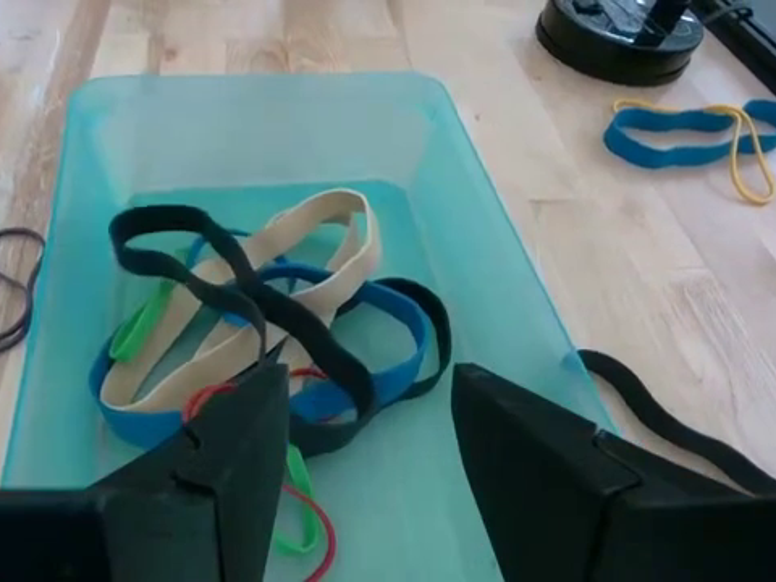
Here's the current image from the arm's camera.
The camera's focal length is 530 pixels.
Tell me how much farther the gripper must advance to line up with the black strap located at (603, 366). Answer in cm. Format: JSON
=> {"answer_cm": 12.9}
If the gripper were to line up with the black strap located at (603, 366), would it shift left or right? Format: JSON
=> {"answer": "right"}
